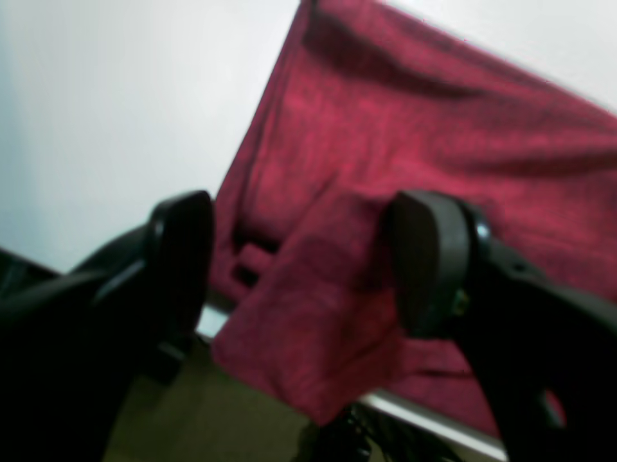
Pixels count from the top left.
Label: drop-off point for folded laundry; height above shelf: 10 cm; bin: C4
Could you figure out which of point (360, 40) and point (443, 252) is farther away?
Point (360, 40).
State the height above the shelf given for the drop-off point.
The height above the shelf is 10 cm.
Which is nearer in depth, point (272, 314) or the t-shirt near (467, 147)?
Point (272, 314).
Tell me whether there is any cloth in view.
Yes, there is a piece of cloth in view.
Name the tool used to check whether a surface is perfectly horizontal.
A spirit level.
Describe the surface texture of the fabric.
The fabric looks soft and wrinkled, with creases and folds and a slightly mottled weave.
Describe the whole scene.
A dark red piece of cloth lies rumpled on a white surface, with part of it bunched up near the edge. Two dark, blurry gripper fingers reach in from the lower left and lower right. Below the edge of the surface is a dim, olive-brown area.
